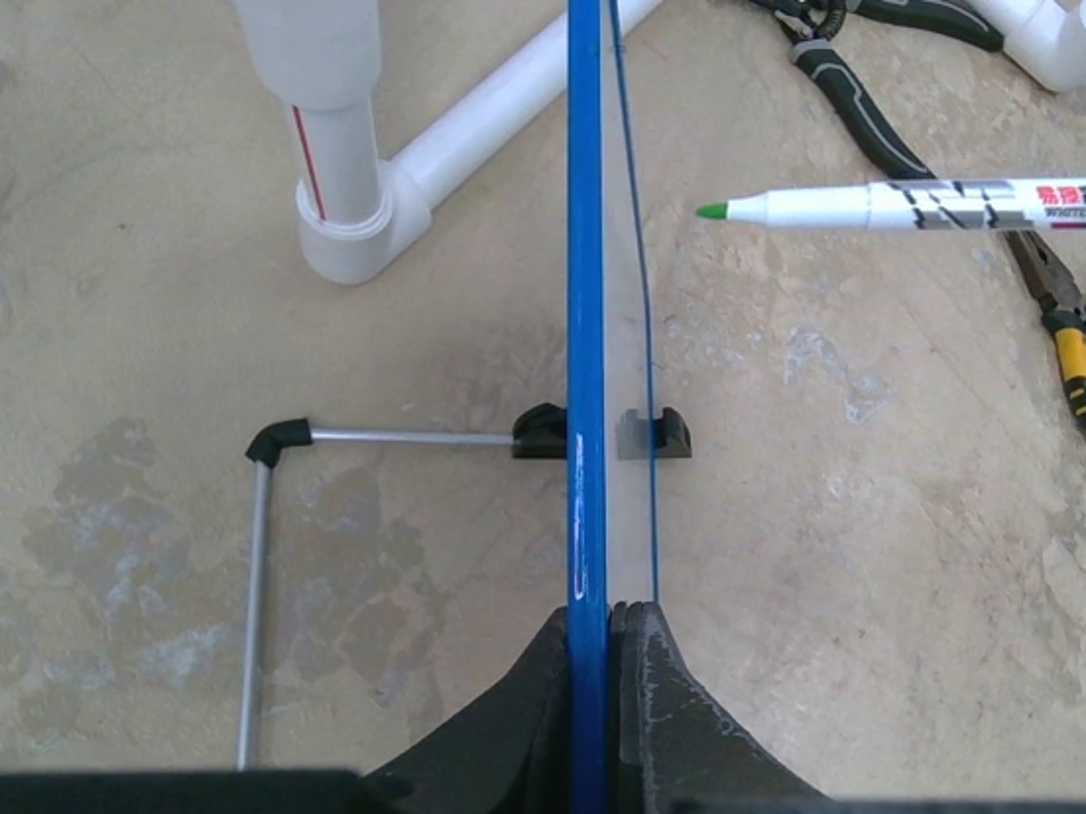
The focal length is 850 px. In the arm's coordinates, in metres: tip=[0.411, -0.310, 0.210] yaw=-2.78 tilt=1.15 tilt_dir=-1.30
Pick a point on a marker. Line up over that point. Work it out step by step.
Marker: at (1069, 201)
Where the gripper would land: (520, 684)
Gap right in the image: about 0.087 m
Gap up in the image: about 0.083 m
Image right, in the arm's axes = (cos(yaw), sin(yaw)) = (cos(-2.78), sin(-2.78)) = (-0.935, -0.354)
Image up, in the arm's axes = (-sin(yaw), cos(yaw)) = (0.354, -0.935)
Move = gap right * image right + gap up * image up = 0.087 * (-0.935, -0.354) + 0.083 * (0.354, -0.935) = (-0.052, -0.108) m
Target = tip + move = (0.411, -0.310) + (-0.052, -0.108) = (0.359, -0.418) m
Distance to move = sqrt((-0.052)^2 + (-0.108)^2) = 0.120 m
Lined up already (within 0.02 m)? 0.120 >= 0.02, so no
